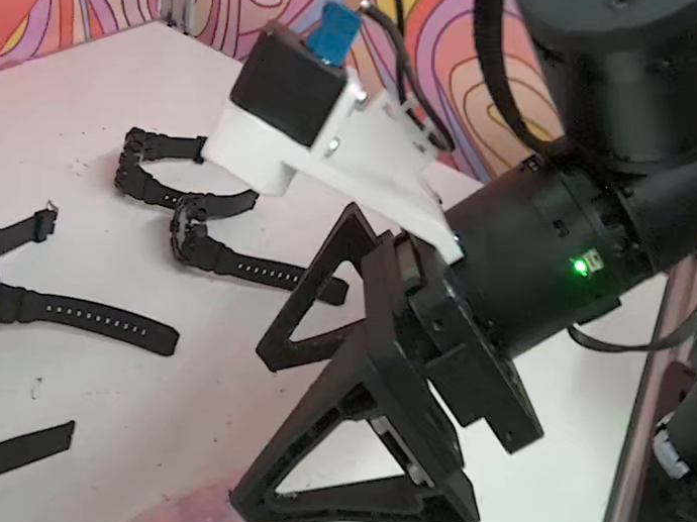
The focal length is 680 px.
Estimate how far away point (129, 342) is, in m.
0.480
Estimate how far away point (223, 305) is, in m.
0.532
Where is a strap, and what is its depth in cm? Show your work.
Position in the image: (63, 310)
Edges: (20, 303), (177, 340)
Size in pixels = √((177 − 20)² + (340 − 303)²) = 161 px
Actual size ≈ 10.9 cm
Depth = focal length × actual size ÷ size in pixels = 680 × 10.9 ÷ 161 = 46.0 cm
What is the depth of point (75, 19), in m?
0.842
